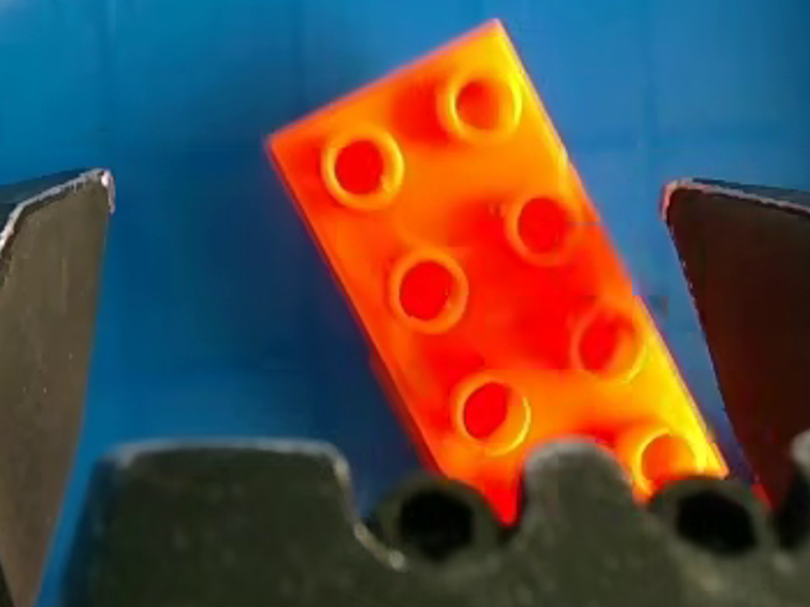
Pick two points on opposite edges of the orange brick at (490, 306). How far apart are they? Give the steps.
True span ~ 3.2 cm
Edge pixels: (376, 364), (607, 247)
Apparent span = sqrt((607 - 376)**2 + (364 - 247)**2) = 259 px
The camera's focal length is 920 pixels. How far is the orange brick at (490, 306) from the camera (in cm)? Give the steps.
Depth = focal length * true span / apparent span = 920 * 3.2 / 259 = 11.4 cm
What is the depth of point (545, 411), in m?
0.11
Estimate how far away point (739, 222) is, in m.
0.09
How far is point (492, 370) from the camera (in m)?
0.11
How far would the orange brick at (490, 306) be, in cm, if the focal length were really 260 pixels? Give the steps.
Depth = focal length * true span / apparent span = 260 * 3.2 / 259 = 3.2 cm
